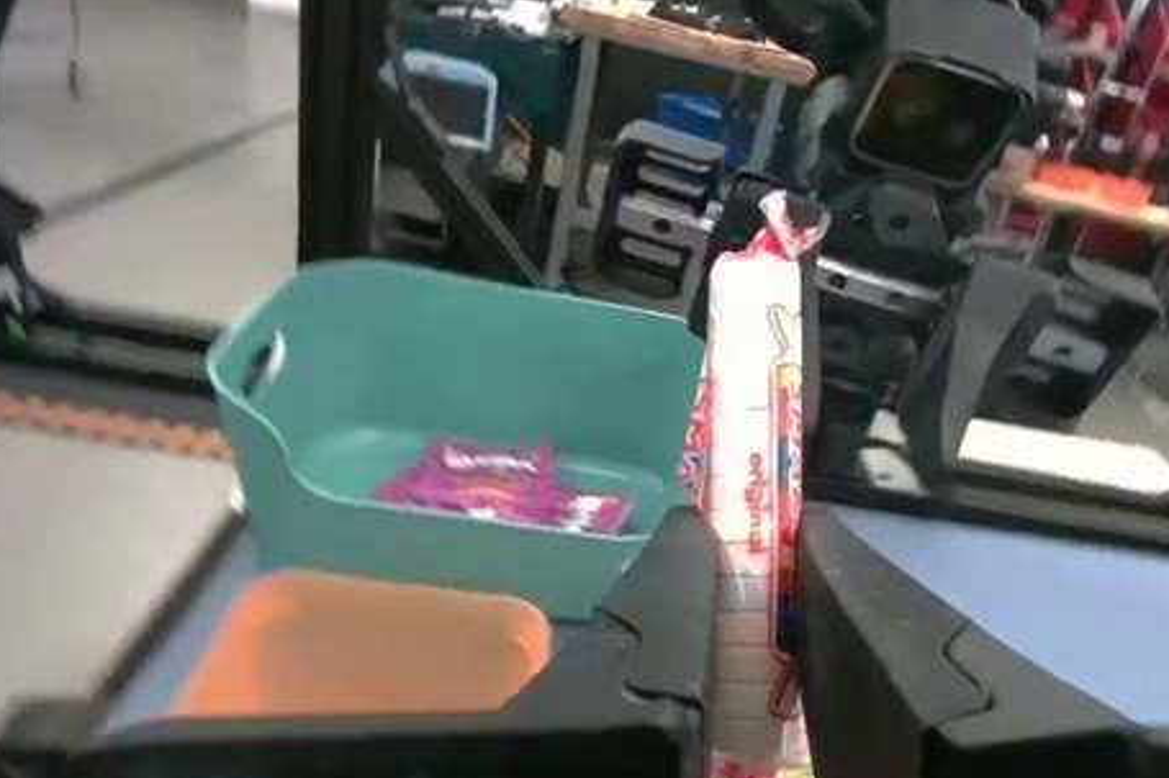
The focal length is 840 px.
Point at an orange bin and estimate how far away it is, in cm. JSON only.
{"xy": [337, 643], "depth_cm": 36.0}
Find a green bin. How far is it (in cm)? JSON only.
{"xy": [389, 355], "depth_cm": 53.1}
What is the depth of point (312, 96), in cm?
46.7
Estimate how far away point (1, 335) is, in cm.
54.4
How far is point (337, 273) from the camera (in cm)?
49.6
